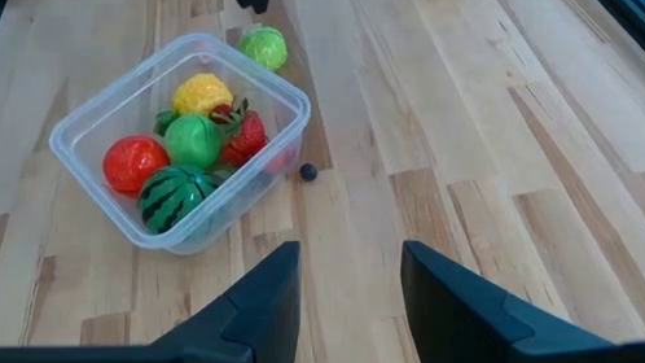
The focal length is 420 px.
The depth of the surface at column 354, row 329 is 31 centimetres.
Looking through the camera, the surface at column 305, row 226 is about 36 centimetres away.
The camera is separated from the surface at column 281, row 46 by 45 centimetres.
Out of the surface at column 630, row 40 and the surface at column 635, row 232, the one further from the camera is the surface at column 630, row 40.
The surface at column 240, row 11 is at a depth of 54 centimetres.
The surface at column 630, row 40 and the surface at column 305, row 226 sit about 39 centimetres from each other.
